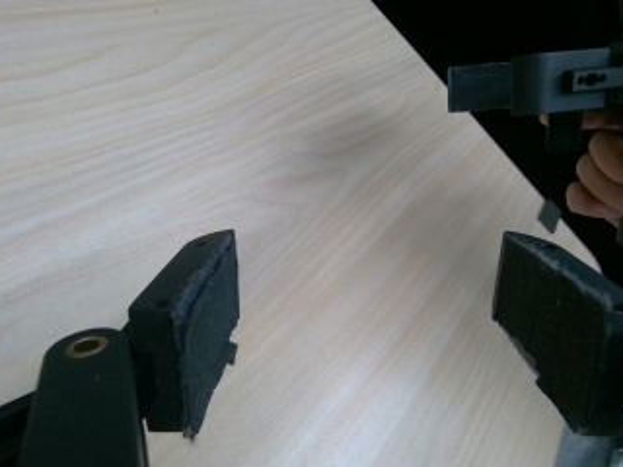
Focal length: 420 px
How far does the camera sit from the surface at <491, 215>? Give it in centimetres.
About 36 centimetres
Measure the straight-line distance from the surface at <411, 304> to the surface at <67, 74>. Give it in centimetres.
About 24 centimetres
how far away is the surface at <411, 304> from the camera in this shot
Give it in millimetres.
About 269 millimetres
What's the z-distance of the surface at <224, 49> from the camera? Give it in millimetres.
About 297 millimetres
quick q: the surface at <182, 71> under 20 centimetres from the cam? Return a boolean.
False
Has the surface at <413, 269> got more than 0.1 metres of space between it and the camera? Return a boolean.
True
